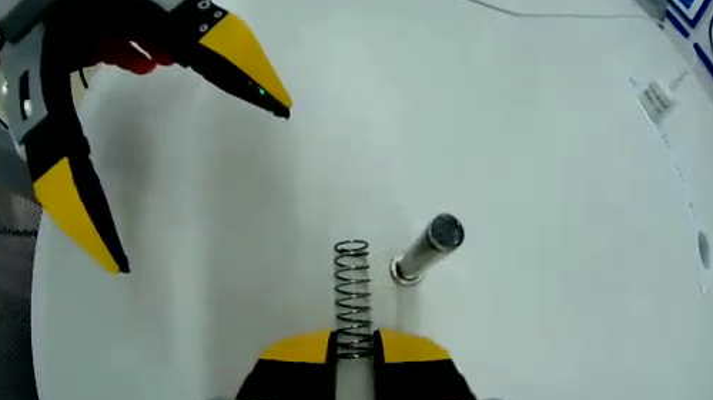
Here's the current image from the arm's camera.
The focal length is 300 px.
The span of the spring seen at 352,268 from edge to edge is 0.6 inches.
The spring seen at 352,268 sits 5.3 inches from the camera.
